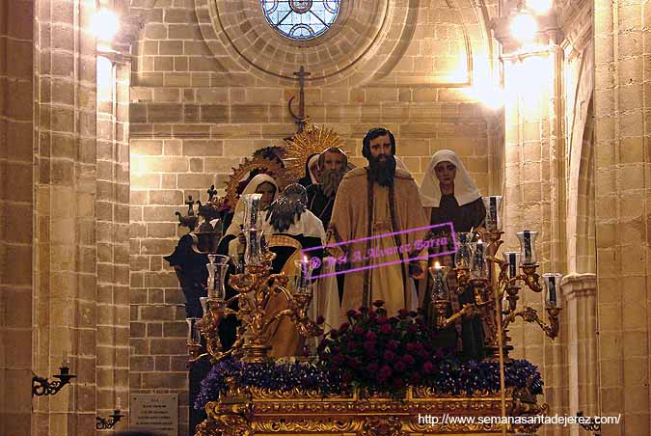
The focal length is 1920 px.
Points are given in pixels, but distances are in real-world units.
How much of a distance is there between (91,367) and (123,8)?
719cm

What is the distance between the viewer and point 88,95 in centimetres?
1934

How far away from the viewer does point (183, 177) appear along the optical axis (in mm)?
27719

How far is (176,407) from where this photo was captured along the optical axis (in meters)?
27.0

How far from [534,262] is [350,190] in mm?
2067

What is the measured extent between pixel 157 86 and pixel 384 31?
11.4ft

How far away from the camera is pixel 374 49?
28484 mm

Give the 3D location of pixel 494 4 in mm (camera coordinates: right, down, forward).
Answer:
(2469, -3124, 28078)

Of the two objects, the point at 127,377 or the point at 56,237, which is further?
the point at 127,377

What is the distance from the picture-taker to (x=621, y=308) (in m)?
17.6

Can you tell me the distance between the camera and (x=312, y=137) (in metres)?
26.1

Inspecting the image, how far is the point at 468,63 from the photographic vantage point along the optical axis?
28328mm

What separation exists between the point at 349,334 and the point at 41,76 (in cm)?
426

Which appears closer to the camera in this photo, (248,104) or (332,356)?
(332,356)

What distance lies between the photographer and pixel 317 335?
1634cm

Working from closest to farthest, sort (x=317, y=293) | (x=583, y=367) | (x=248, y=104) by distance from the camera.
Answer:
(x=317, y=293)
(x=583, y=367)
(x=248, y=104)

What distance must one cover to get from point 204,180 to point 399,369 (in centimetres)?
1203

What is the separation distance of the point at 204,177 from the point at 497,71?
4.50 m

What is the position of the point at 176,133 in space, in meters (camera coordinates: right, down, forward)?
(-2.15, -1.22, 27.78)

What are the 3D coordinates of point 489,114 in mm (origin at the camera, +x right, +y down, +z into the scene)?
(2363, -1494, 27672)

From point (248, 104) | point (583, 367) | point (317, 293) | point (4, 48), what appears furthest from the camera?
point (248, 104)

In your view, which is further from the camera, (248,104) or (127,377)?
(248,104)

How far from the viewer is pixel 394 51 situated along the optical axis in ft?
93.5
